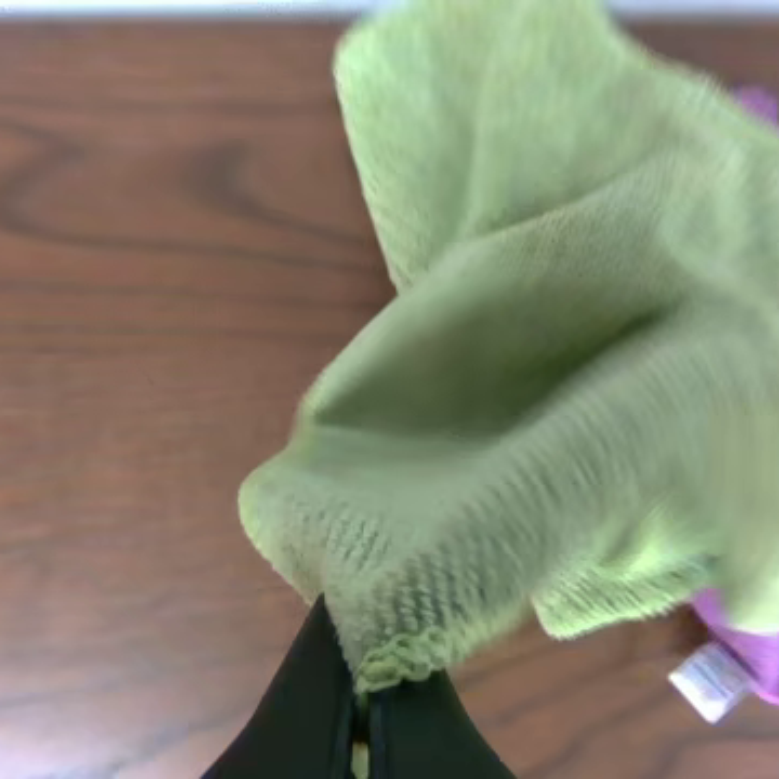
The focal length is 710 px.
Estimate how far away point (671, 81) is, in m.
0.306
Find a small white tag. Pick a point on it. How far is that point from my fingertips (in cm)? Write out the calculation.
Where the fingertips would meet: at (353, 644), depth ≈ 9.5 cm
Small white tag: at (710, 678), depth ≈ 27.8 cm
Ahead = object depth - fingertip depth = 27.8 - 9.5 = 18.3 cm
Right of the fingertips ≈ 14.2 cm
Down from the fingertips ≈ 8.2 cm
Total distance = √(ahead² + right² + down²) = √(18.3² + 14.2² + 8.2²) = 24.6 cm
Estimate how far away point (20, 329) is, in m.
0.300
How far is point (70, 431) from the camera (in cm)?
29.5
